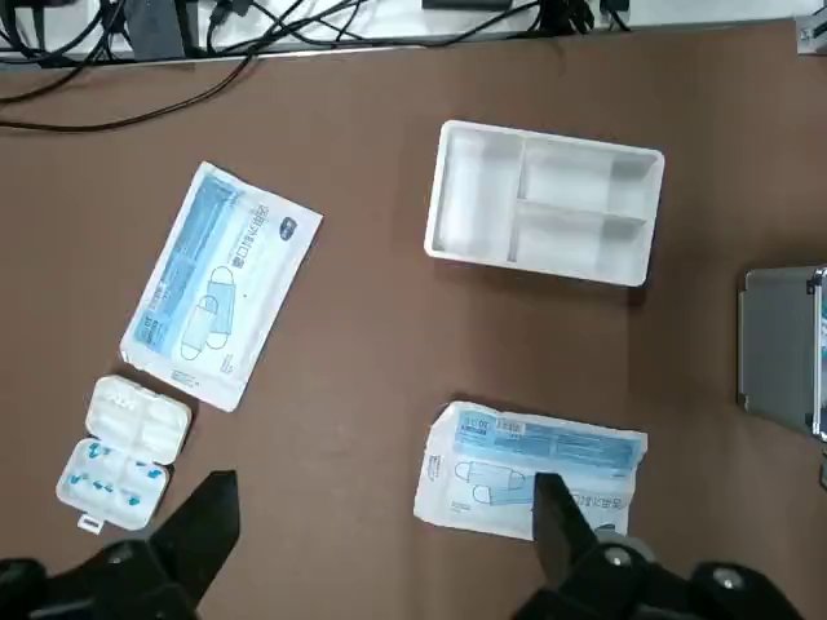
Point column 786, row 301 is 8.2 centimeters above the tabletop.
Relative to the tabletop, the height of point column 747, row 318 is 2.3 centimeters.
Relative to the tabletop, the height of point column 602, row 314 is 0.0 centimeters.
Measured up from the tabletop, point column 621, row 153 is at 2.6 centimeters.
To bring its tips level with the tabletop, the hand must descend 40.9 centimeters.
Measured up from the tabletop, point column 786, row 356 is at 8.2 centimeters.
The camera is 56.3 centimeters above the tabletop.
